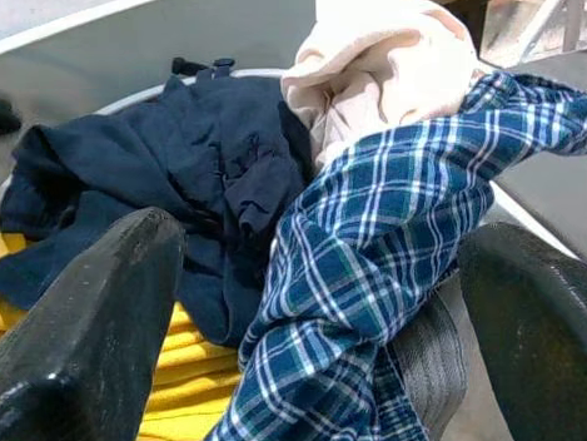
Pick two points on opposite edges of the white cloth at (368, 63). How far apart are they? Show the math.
True span ≈ 10.2 cm
Opposite edges: (286, 98), (462, 24)
Span in the image = √((462 - 286)² + (98 - 24)²) = 191 px
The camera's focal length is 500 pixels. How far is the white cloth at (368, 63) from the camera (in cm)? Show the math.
Depth = focal length × true span / span in the image = 500 × 10.2 / 191 = 26.7 cm
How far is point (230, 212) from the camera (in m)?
0.286
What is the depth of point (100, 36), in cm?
42.5
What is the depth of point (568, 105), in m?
0.202
